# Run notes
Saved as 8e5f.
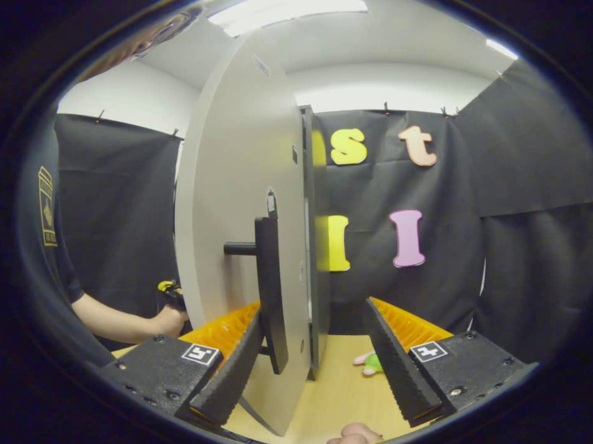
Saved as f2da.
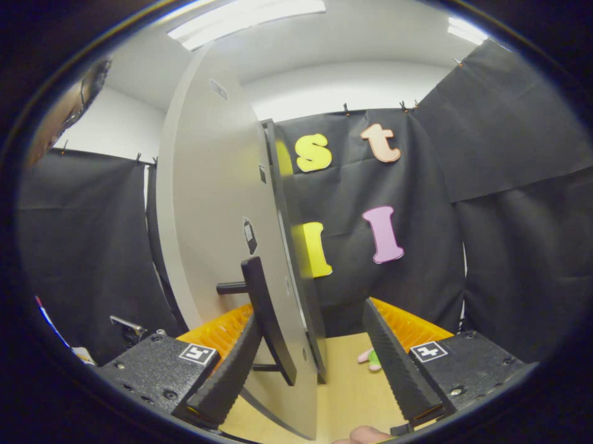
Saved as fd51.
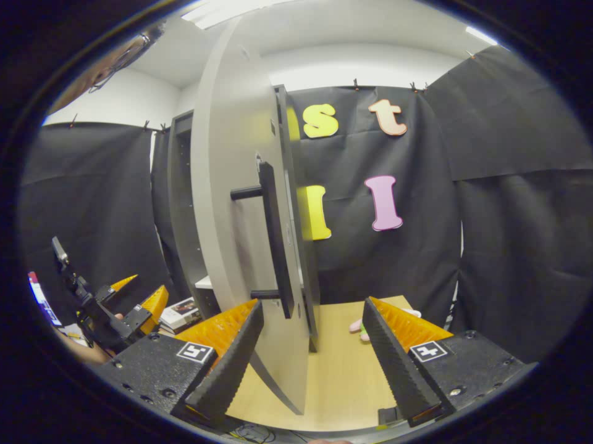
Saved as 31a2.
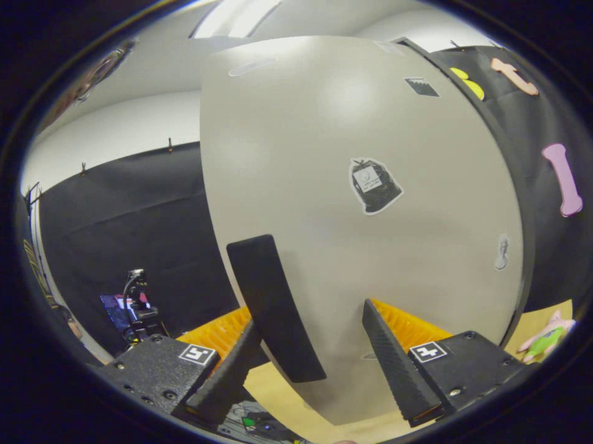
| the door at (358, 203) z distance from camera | 144 millimetres. |
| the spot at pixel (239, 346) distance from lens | 87 millimetres. |
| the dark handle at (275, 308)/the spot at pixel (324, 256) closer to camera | The dark handle at (275, 308). |
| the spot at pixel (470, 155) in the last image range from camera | 119 millimetres. |
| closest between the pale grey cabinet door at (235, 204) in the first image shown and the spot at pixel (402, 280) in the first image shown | The pale grey cabinet door at (235, 204) in the first image shown. |
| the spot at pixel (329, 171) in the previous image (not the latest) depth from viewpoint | 1064 millimetres. |
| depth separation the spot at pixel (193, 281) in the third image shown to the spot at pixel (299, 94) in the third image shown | 529 millimetres. |
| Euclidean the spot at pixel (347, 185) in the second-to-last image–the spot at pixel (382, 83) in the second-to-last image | 963 millimetres. |
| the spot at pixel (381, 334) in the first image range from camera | 98 millimetres. |
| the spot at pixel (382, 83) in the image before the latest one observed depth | 985 millimetres. |
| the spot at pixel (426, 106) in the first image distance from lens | 958 millimetres. |
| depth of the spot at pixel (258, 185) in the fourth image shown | 157 millimetres. |
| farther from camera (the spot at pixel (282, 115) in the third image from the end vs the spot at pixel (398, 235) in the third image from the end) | The spot at pixel (282, 115) in the third image from the end. |
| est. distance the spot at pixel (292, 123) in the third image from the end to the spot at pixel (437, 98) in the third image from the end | 994 millimetres. |
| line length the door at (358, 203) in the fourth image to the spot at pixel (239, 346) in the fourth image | 136 millimetres. |
